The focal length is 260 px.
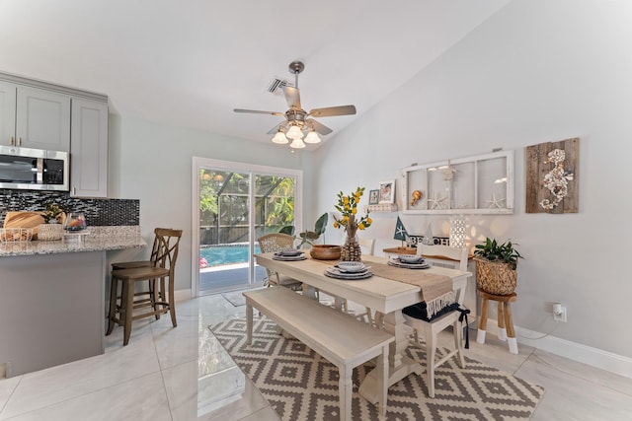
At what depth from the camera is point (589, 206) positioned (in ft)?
7.10

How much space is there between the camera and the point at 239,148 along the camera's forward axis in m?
4.21

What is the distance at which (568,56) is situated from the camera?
7.37 ft

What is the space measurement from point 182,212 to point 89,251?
158 centimetres

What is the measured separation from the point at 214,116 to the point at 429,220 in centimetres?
320

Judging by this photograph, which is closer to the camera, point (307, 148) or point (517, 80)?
point (517, 80)

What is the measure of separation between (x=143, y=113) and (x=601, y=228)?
16.1 ft

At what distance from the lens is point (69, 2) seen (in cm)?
194

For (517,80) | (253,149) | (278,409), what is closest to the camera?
(278,409)

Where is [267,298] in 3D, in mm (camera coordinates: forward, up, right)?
(2312, -793, -441)

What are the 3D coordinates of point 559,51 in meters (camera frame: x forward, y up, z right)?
(2.29, 1.42, 2.17)

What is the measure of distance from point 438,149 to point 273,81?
7.08 ft

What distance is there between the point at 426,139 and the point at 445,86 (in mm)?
638

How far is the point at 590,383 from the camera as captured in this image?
6.23ft

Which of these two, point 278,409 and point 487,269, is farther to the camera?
point 487,269

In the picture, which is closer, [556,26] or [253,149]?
[556,26]

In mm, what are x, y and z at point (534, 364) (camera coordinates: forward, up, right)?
(2143, -1288, 1829)

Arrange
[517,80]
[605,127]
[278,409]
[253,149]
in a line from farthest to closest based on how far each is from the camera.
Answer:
[253,149] > [517,80] > [605,127] > [278,409]

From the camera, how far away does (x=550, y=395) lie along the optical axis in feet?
5.78

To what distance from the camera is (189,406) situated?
167 centimetres

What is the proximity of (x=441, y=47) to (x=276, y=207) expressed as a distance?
3347mm

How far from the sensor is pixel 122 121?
10.7 feet

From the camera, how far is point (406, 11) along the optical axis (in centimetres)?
250
